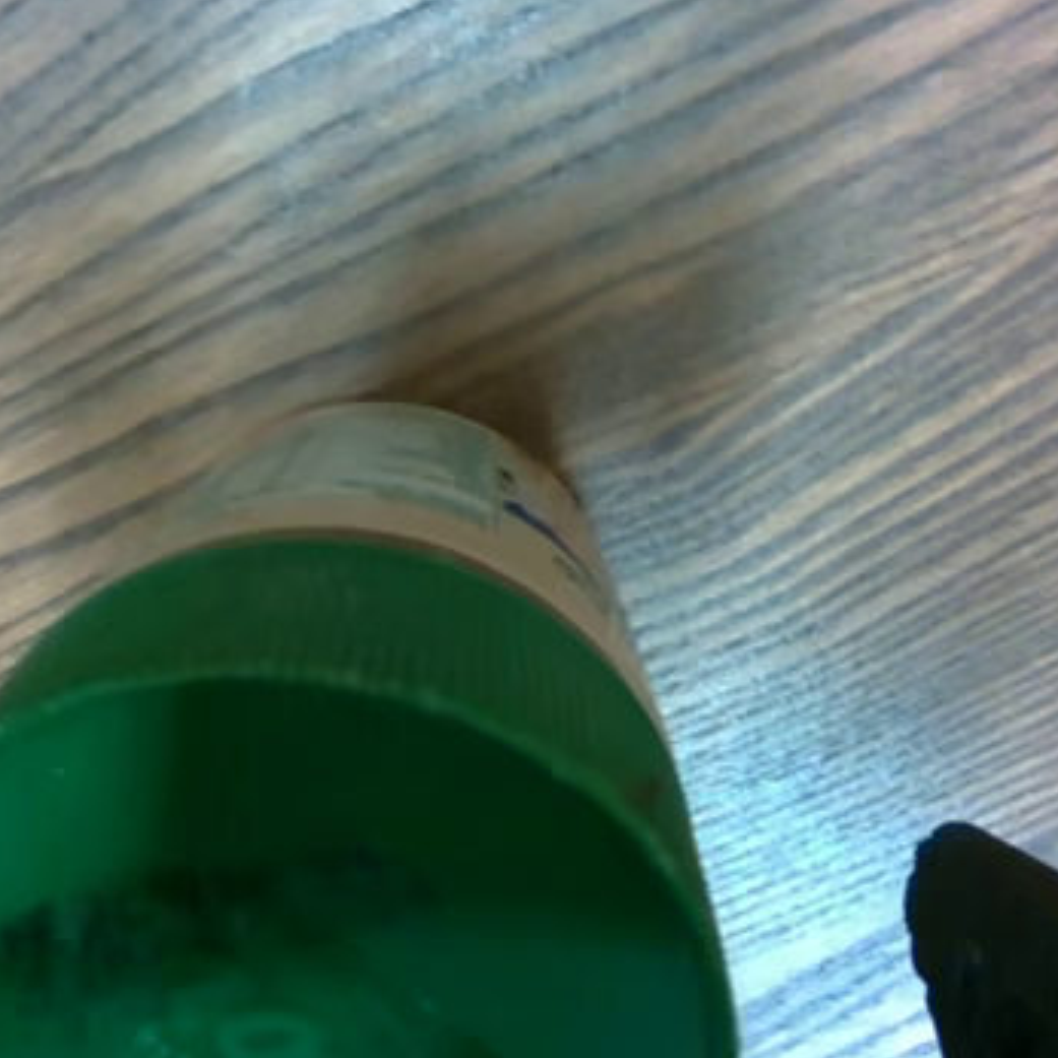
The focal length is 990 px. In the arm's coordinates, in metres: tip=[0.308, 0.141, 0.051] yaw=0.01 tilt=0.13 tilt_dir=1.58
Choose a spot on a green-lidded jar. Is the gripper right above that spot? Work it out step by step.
Green-lidded jar: pixel (294, 830)
Spot straight below the gripper: (446, 623)
Error right in the picture ≈ -0.009 m
Error up in the picture ≈ 0.023 m (measured parallel to the ground, though from here the point appears below the landing spot)
Picture right, in the arm's axes = (cos(yaw), sin(yaw)) = (cos(0.01), sin(0.01)) = (1.000, 0.010)
Picture up, in the arm's axes = (-sin(yaw), cos(yaw)) = (-0.010, 1.000)
Move = error right * picture right + error up * picture up = -0.009 * (1.000, 0.010) + 0.023 * (-0.010, 1.000) = (-0.009, 0.023) m
Goal = tip + move = (0.308, 0.141) + (-0.009, 0.023) = (0.299, 0.164) m
Length of the move = sqrt((-0.009)^2 + 0.023^2) = 0.025 m
Lined up (within 0.02 m)? 0.025 >= 0.02, so no
